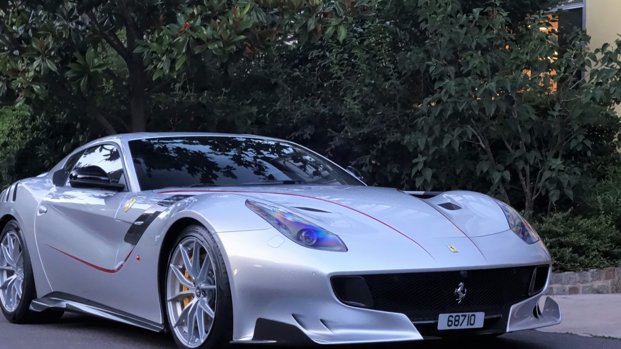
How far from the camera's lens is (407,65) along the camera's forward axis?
33.8 ft

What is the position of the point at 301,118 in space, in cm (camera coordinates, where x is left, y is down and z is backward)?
(11, -69, -1136)

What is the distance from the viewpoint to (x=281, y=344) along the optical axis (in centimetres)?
467

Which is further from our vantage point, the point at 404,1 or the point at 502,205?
the point at 404,1

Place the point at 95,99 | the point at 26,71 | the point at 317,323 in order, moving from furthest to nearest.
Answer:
the point at 95,99
the point at 26,71
the point at 317,323

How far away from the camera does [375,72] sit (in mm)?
10836

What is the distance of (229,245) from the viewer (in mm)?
4815

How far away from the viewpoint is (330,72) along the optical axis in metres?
12.0

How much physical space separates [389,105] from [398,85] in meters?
0.35

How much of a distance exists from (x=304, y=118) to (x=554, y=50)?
318 centimetres

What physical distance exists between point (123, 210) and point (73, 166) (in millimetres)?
1457

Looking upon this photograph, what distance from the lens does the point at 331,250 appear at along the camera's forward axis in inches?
183

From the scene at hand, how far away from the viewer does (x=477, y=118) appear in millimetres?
9849

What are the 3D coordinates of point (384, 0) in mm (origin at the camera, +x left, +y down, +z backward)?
(-900, -2115, -11202)

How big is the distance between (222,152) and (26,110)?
227 inches

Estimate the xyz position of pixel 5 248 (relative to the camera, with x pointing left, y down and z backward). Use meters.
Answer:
(2.40, 0.58, -7.40)

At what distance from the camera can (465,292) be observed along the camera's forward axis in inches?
188

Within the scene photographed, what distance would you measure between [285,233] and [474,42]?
5513mm

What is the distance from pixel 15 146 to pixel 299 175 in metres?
6.46

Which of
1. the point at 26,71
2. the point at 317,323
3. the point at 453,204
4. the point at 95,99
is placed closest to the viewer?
the point at 317,323

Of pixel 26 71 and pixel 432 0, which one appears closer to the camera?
pixel 26 71

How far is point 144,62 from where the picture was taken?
27.8 ft

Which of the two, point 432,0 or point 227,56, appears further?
point 432,0
